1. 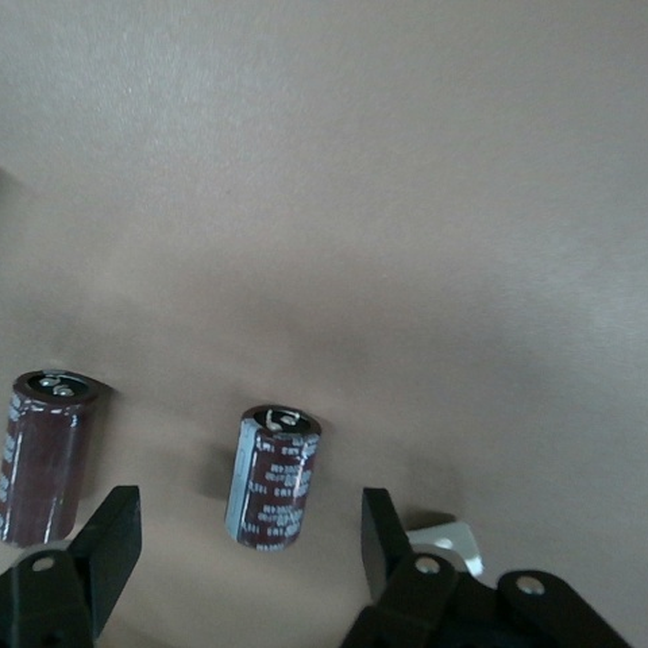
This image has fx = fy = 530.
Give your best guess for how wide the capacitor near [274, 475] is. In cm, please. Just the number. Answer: 2.8
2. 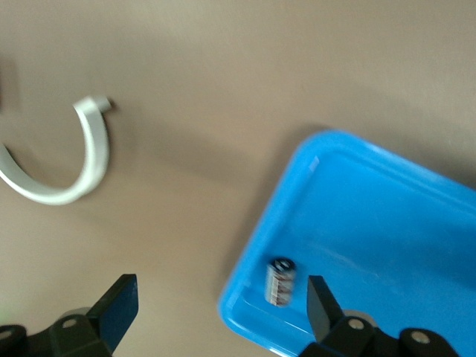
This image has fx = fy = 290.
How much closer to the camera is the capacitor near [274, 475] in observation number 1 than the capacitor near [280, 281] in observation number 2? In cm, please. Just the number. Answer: 11.9
